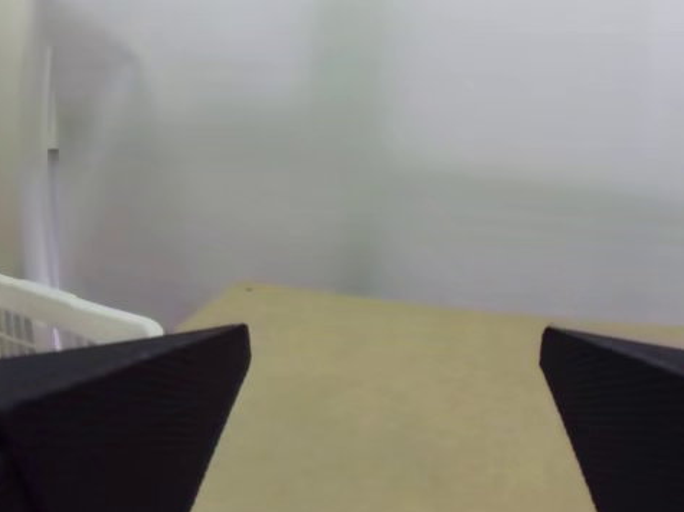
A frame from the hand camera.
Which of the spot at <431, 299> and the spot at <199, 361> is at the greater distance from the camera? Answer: the spot at <431, 299>
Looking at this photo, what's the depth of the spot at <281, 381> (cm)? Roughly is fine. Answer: 39 centimeters
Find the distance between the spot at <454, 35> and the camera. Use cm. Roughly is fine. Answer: 55 centimeters
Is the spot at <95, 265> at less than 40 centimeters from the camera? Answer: nope
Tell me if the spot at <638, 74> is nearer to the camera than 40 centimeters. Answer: nope
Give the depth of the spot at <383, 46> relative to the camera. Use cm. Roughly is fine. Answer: 57 centimeters
